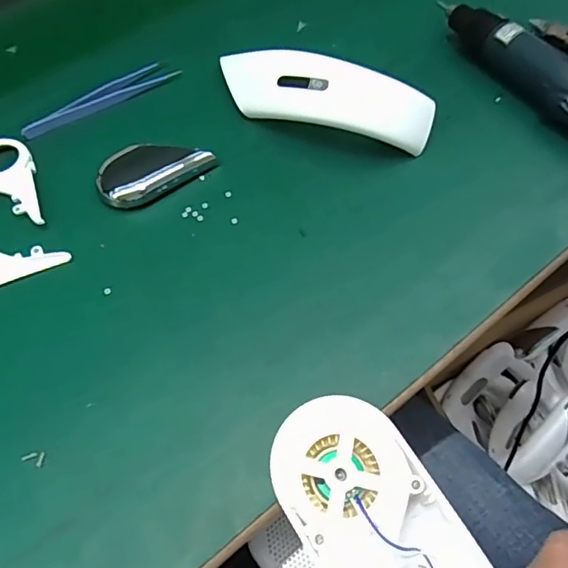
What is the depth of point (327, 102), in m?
0.352
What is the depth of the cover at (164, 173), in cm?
37.4
